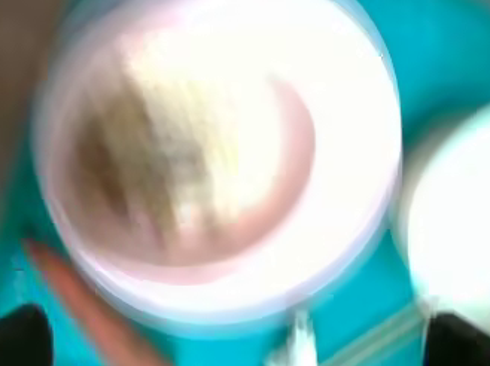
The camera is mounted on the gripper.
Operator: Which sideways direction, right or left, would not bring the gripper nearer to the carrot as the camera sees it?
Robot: Right
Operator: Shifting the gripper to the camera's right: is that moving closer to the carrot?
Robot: No
